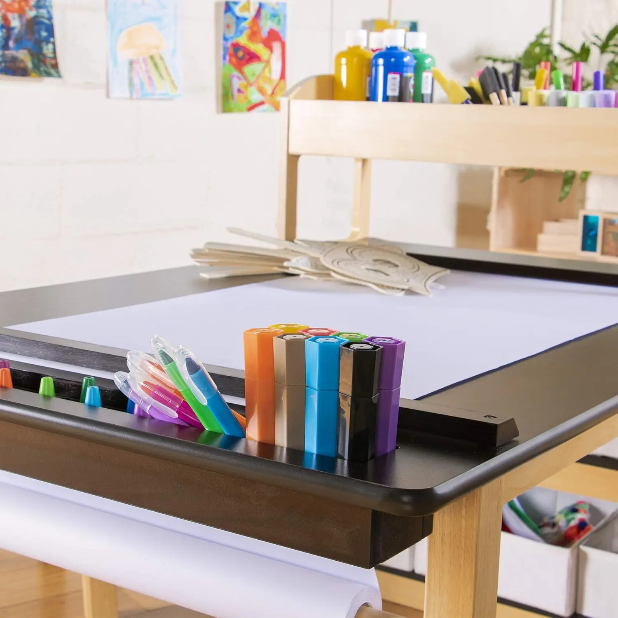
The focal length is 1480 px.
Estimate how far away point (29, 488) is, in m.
1.51
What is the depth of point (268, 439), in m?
1.22
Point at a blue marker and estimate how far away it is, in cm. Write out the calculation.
Pixel: (322, 394)
Edge pixels: (321, 453), (323, 337)
Apparent span = √((323 − 321)² + (453 − 337)²) = 116 px
Real span ≈ 9.3 cm
Depth = focal length × real span ÷ apparent span = 1480 × 9.3 ÷ 116 = 118.7 cm
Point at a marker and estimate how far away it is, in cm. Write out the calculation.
Pixel: (358, 400)
Edge pixels: (355, 460), (360, 343)
Apparent span = √((360 − 355)² + (460 − 343)²) = 117 px
Real span ≈ 9.3 cm
Depth = focal length × real span ÷ apparent span = 1480 × 9.3 ÷ 117 = 117.6 cm
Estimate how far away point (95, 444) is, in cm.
130.0
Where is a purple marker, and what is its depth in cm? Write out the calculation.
Pixel: (388, 391)
Edge pixels: (384, 454), (390, 337)
Apparent span = √((390 − 384)² + (454 − 337)²) = 117 px
Real span ≈ 9.5 cm
Depth = focal length × real span ÷ apparent span = 1480 × 9.5 ÷ 117 = 120.2 cm
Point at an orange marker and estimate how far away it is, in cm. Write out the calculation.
Pixel: (260, 384)
Edge pixels: (260, 328), (260, 441)
Apparent span = 441 − 328 = 113 px
Real span ≈ 9.2 cm
Depth = focal length × real span ÷ apparent span = 1480 × 9.2 ÷ 113 = 120.5 cm
